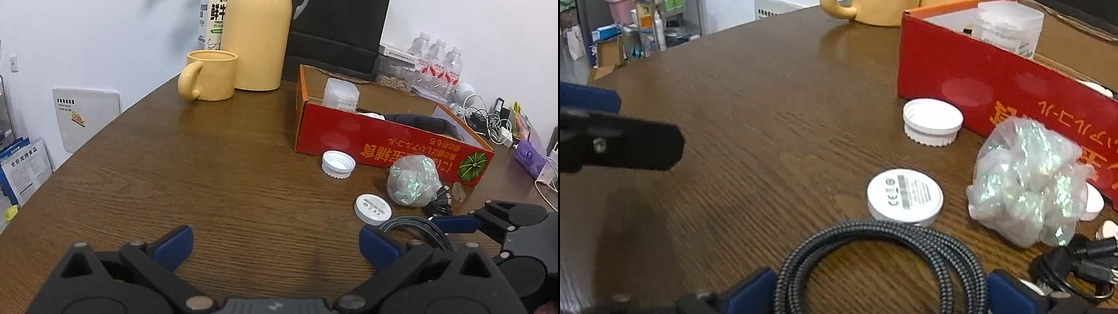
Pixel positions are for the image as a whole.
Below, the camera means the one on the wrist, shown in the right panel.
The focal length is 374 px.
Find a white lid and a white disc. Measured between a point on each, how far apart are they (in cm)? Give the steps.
White lid: at (932, 121), depth ≈ 24.3 cm
White disc: at (905, 196), depth ≈ 19.5 cm
Difference in the image plane ≈ 5.3 cm
Depth difference = 24.3 - 19.5 = 4.8 cm
Total distance = √(difference in the image plane² + depth difference²) = √(5.3² + 4.8²) = 7.2 cm
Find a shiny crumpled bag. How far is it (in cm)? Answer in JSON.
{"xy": [1027, 190], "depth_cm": 16.0}
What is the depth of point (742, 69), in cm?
32.6
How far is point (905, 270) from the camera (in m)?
0.169
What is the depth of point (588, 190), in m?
0.192
